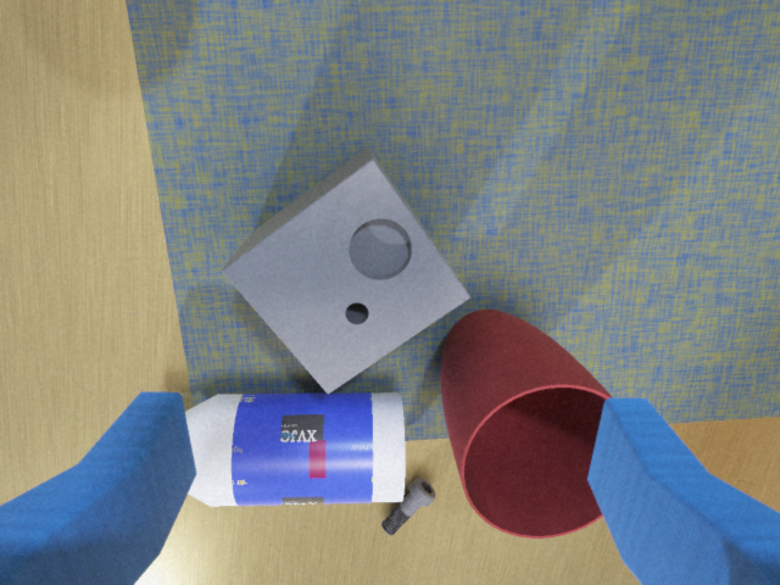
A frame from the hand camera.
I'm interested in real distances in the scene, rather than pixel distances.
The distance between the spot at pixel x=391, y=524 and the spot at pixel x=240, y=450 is 12 cm.
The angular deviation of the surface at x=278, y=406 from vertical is 9 degrees.
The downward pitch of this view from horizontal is 71 degrees.
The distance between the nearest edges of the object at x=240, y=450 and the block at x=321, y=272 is 3 cm.
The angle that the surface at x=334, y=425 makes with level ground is 55 degrees.
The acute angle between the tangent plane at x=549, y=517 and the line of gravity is 0 degrees.
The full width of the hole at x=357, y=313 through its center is 1 cm.
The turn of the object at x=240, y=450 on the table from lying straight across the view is 1 degree.
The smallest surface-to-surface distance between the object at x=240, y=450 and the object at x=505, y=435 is 2 cm.
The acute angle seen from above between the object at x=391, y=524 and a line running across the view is 51 degrees.
